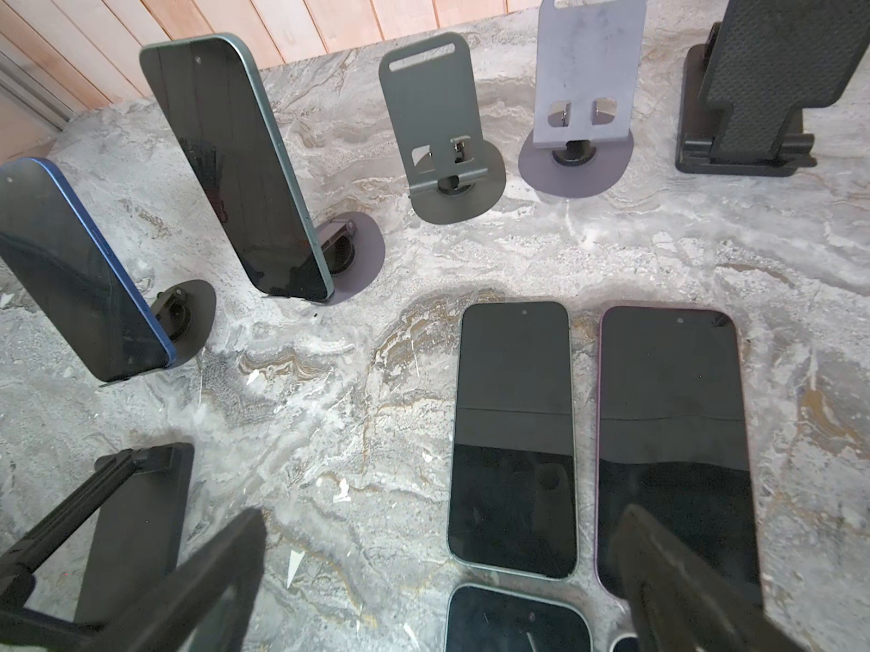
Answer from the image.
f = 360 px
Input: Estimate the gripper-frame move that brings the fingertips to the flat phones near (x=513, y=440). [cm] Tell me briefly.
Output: Go 4.0 centimetres right, 7.1 centimetres down and 10.6 centimetres forward.
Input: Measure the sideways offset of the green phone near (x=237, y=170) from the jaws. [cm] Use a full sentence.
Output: The left-right offset of the green phone near (x=237, y=170) with respect to the end effector is 12.6 centimetres left.
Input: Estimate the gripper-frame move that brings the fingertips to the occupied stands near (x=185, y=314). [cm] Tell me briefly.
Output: Move 23.9 centimetres left, 5.5 centimetres down and 23.6 centimetres forward.
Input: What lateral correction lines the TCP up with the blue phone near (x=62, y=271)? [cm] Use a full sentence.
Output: The sideways correction needed to align the end effector with the blue phone near (x=62, y=271) is 27.0 centimetres left.
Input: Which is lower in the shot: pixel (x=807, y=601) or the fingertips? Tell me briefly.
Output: Pixel (x=807, y=601) is lower in the shot.
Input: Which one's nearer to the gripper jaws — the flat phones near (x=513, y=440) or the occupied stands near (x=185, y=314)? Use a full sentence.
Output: In the comparison of the flat phones near (x=513, y=440) and the occupied stands near (x=185, y=314), the gripper's nearest is the flat phones.
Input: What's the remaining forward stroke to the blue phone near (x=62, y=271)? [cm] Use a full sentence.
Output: Along the tool axis, the blue phone near (x=62, y=271) sits beyond the tool tip by 17.8 centimetres.
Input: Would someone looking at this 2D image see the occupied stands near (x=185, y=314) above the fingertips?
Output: Yes.
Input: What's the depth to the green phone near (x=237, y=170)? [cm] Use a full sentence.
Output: Relative to the camera, the green phone near (x=237, y=170) sits at a depth of 21.8 centimetres.
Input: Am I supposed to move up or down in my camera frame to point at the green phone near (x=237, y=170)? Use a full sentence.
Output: In my own camera frame, to point at the green phone near (x=237, y=170) I have to go up.
